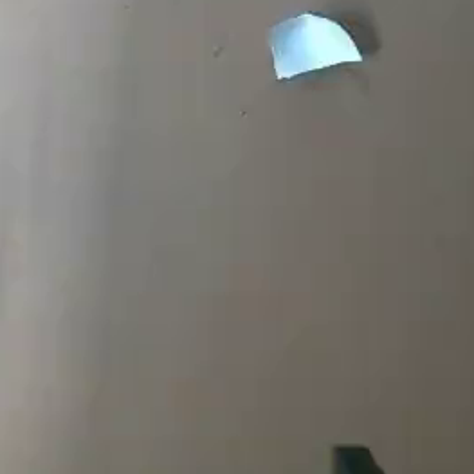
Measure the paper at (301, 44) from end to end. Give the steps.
True span ≈ 6.0 cm
Endpoints: (273, 51), (347, 34)
Span in the image = √((347 − 273)² + (51 − 34)²) = 76 px
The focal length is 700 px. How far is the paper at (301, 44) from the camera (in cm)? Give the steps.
Depth = focal length × true span / span in the image = 700 × 6.0 / 76 = 55.3 cm
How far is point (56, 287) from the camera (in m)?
0.622
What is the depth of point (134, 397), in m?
0.638
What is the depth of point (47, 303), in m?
0.626
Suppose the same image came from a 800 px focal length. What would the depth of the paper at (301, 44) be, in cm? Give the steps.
Depth = focal length × true span / span in the image = 800 × 6.0 / 76 = 63.2 cm
